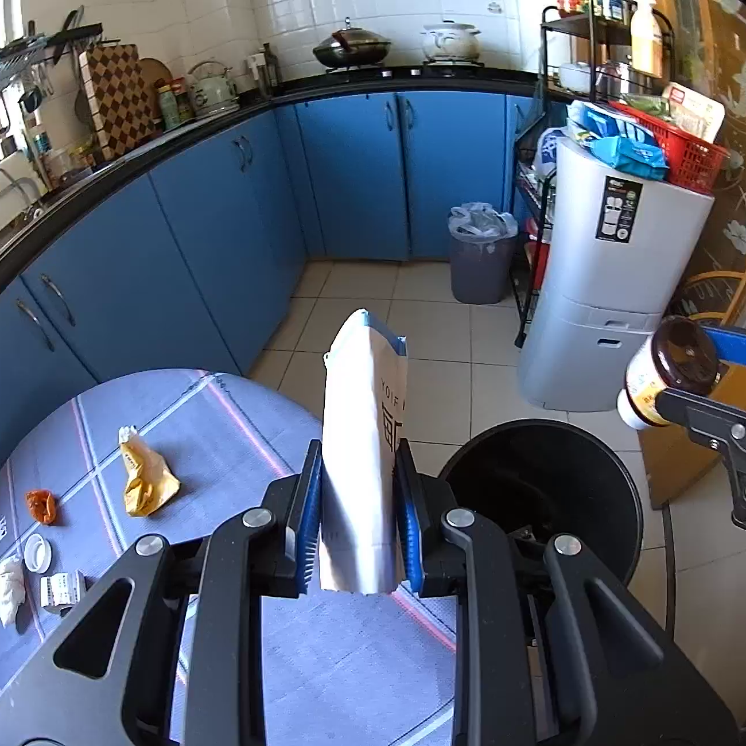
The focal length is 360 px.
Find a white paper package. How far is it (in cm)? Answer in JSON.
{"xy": [362, 459], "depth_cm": 8.8}
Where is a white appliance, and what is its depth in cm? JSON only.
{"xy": [612, 276], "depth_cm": 57.5}
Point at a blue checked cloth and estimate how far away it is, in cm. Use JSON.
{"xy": [222, 436], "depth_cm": 27.9}
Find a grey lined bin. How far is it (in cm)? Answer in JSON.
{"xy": [480, 253], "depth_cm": 106.9}
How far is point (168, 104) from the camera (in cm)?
100.8
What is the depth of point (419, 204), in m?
1.23
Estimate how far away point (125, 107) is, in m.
0.73
